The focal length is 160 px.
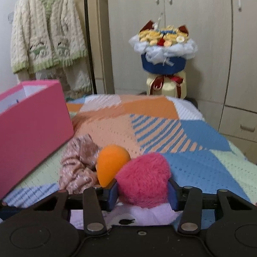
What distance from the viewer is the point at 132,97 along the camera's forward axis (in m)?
0.454

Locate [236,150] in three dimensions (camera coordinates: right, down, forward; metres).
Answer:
(0.252, 0.046, 0.310)

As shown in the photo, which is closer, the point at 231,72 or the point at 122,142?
the point at 122,142

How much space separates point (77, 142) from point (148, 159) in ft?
0.367

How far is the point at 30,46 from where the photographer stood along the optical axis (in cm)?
77.7

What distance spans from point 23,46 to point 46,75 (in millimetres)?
634

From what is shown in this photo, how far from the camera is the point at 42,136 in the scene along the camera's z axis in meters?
0.237

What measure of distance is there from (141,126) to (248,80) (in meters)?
0.724

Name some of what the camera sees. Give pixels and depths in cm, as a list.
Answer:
- bouquet [163, 51]: 54.2 cm
- hanging cardigan [47, 36]: 82.8 cm
- wardrobe [246, 57]: 57.6 cm
- patchwork bedspread [182, 143]: 26.0 cm
- pink fluffy ball [144, 182]: 12.2 cm

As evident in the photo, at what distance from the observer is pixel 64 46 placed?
3.145ft

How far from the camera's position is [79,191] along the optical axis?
0.569 ft

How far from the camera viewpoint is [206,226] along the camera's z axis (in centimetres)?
13.3

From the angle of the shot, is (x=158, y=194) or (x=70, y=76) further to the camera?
(x=70, y=76)

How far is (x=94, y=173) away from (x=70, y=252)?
0.151 metres

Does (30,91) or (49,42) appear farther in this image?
(49,42)

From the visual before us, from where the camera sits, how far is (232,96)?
715 millimetres

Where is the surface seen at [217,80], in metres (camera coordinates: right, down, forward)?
(0.457, -0.266, 0.720)

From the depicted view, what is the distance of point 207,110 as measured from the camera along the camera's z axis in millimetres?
828
